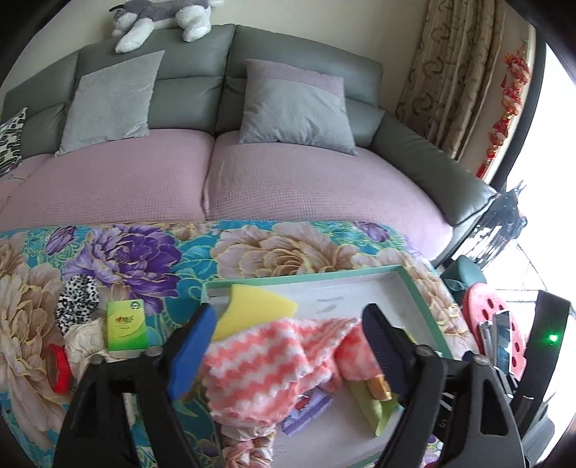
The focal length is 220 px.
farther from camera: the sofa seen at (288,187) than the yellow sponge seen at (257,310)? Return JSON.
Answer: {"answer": true}
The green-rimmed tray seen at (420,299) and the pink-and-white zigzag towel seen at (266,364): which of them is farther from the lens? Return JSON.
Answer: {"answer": "green-rimmed tray"}
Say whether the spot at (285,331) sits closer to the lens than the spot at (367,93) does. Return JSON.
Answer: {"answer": true}
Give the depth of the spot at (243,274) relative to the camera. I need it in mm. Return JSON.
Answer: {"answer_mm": 286}
